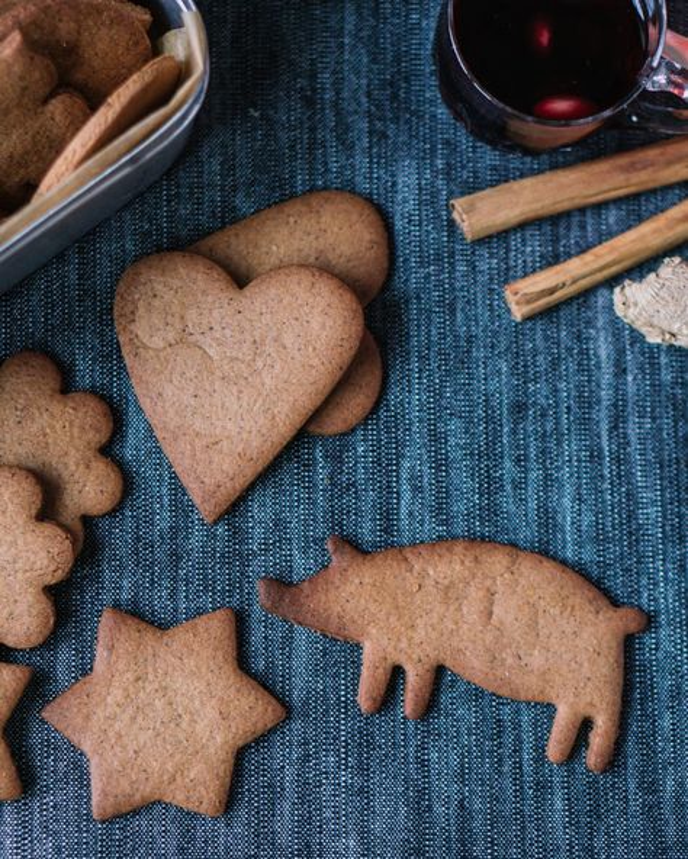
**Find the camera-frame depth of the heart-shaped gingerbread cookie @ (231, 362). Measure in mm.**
It's roughly 504 millimeters from the lens.

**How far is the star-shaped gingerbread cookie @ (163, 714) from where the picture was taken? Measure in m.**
0.504 meters.

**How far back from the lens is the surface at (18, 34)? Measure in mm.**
Roughly 452 millimeters from the viewpoint.

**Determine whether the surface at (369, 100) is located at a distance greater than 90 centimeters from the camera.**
No

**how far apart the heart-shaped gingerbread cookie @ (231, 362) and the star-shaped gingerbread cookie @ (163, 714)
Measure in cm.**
Around 10.7 centimeters, point to point.

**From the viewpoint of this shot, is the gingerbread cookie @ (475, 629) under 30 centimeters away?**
No

